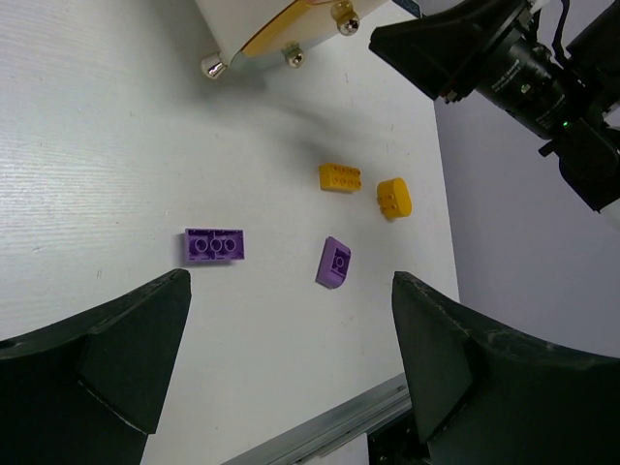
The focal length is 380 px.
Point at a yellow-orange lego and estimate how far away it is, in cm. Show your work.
Location: (392, 193)
Edge pixels: (389, 180), (398, 217)
Size in pixels = √((398 - 389)² + (217 - 180)²) = 38 px
Real size ≈ 6.0 cm
Distance = focal length × real size / size in pixels = 380 × 6.0 / 38 = 60.0 cm
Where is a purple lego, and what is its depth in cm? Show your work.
Location: (336, 254)
Edge pixels: (328, 288), (339, 243)
Size in pixels = √((339 - 328)² + (288 - 243)²) = 46 px
Real size ≈ 6.1 cm
Distance = focal length × real size / size in pixels = 380 × 6.1 / 46 = 50.4 cm
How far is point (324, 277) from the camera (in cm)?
48.8
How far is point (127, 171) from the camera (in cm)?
34.9
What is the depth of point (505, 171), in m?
0.74
